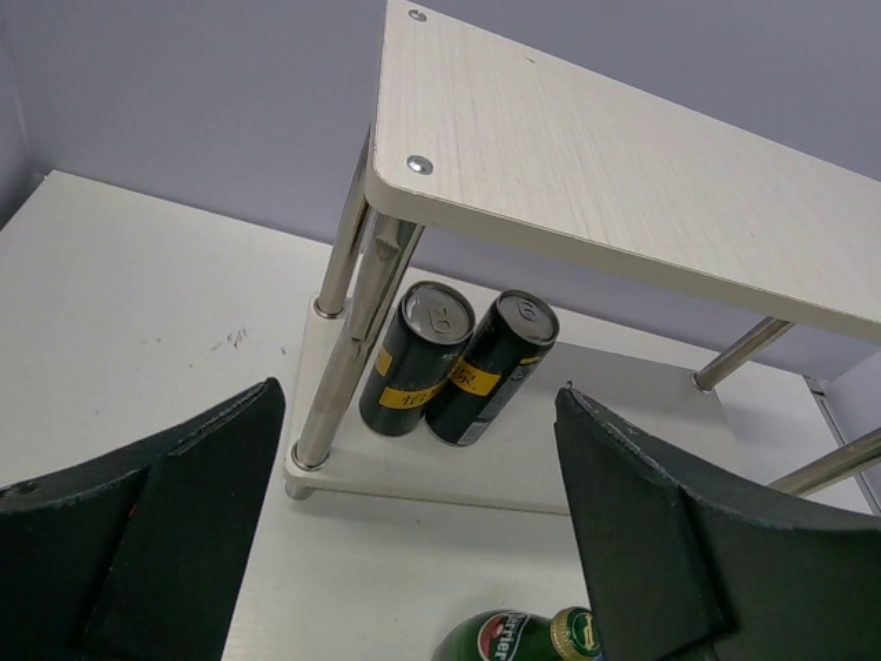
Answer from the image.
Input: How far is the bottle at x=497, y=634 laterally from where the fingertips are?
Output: right: 45 mm
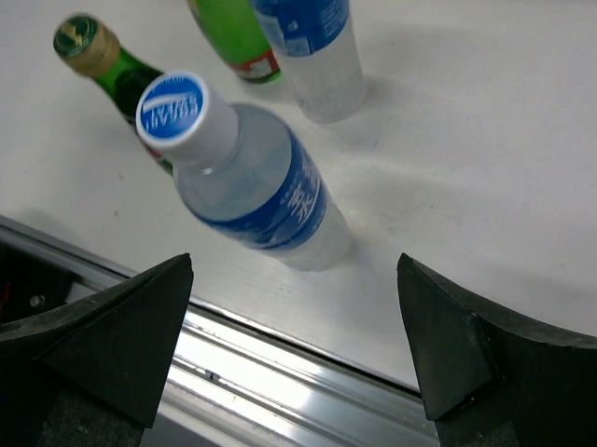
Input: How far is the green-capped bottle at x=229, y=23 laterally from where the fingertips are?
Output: left: 57 mm
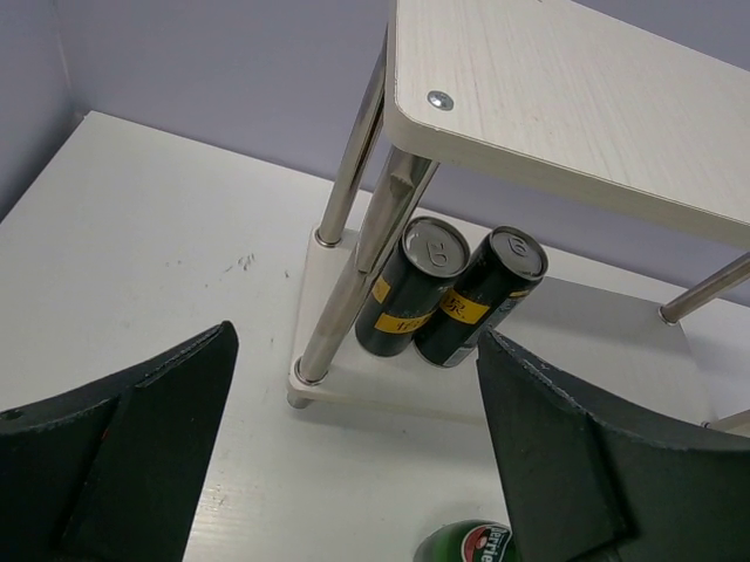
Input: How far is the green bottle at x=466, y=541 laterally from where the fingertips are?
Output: right: 76 mm
